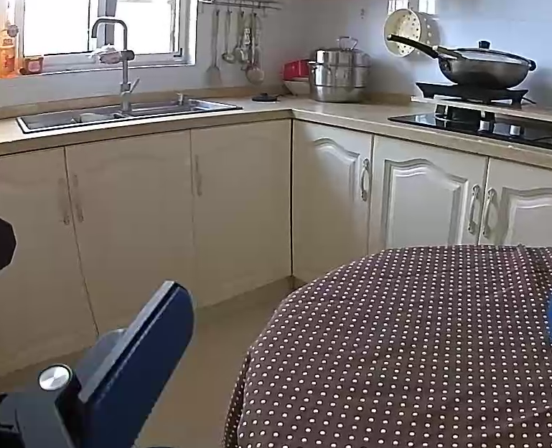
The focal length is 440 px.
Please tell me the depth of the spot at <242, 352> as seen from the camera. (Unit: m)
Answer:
That's 1.538 m.
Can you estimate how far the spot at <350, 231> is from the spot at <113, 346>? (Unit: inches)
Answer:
Looks like 58.5 in.
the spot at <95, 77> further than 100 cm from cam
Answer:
yes
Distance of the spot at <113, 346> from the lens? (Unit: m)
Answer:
The spot at <113, 346> sits about 0.095 m away.
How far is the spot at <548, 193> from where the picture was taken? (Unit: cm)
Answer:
The camera is 94.5 cm from the spot at <548, 193>.
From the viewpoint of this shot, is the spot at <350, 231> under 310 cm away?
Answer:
yes
